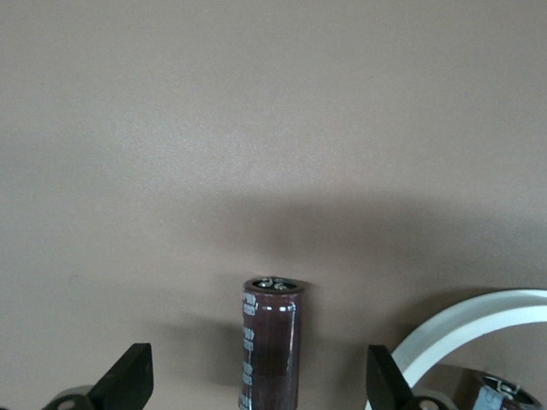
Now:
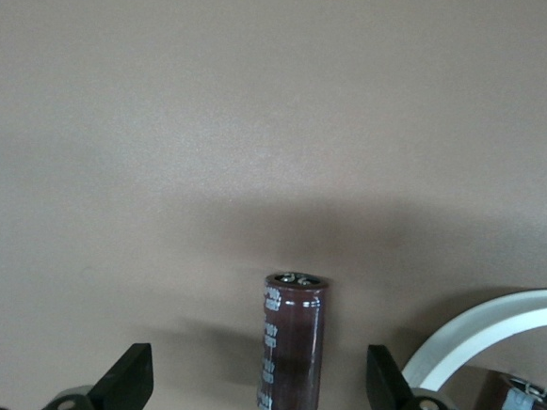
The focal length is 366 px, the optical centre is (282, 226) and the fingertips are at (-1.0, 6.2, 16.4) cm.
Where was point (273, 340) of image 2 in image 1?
[251, 343]
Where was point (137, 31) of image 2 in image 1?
[129, 32]
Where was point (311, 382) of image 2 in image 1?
[288, 384]
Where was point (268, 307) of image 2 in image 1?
[246, 311]
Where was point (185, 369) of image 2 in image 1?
[173, 368]
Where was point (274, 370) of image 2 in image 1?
[252, 373]
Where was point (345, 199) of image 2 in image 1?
[334, 195]
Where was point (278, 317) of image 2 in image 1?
[255, 322]
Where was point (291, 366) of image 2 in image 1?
[268, 369]
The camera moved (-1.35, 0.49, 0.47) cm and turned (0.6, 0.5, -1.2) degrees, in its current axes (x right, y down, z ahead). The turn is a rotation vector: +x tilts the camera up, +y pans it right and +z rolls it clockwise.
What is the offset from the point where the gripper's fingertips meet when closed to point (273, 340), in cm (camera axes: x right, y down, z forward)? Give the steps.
Same point in image 1: (251, 343)
Lens distortion: small
Without the rotation = (251, 343) rotated by (-0.6, -0.5, 1.2) degrees = (245, 347)
Shift in x = 245 - 273 = -28 px
Pixels from centre = 245 - 282 = -37 px
Depth = (focal length * move right - pixels from centre * move ahead) / shift = (366 * (-1.35) - (-37) * 0.47) / (-28) = (-494.1 - (-17.39)) / (-28) = -476.71 / (-28) = 17.0 cm
Right of the camera = (x - centre x) * depth / focal length = (273 - 282) * 17.0 / 366 = -0.4 cm
Down from the camera = (y - centre y) * depth / focal length = (340 - 226) * 17.0 / 366 = 5.3 cm
Offset = (right, down, depth) - fingertips = (-0.4, 5.3, 17.0) - (-1.0, 6.2, 16.4) = (0.6, -0.9, 0.6) cm
Between the fingers? maybe
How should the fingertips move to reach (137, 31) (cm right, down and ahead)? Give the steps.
Same point in image 1: (129, 32)
Lens distortion: small
Without the rotation = (129, 32) rotated by (-0.6, -0.5, 1.2) degrees = (130, 33)
Shift in x = 130 - 137 = -7 px, too small to triangulate
Estimated depth ≈ 18.3 cm
Right of the camera ≈ -7.3 cm
Down from the camera ≈ -9.9 cm
Offset = (right, down, depth) - fingertips = (-7.3, -9.9, 18.3) - (-1.0, 6.2, 16.4) = (-6.3, -16.1, 1.9) cm
Between the fingers? no
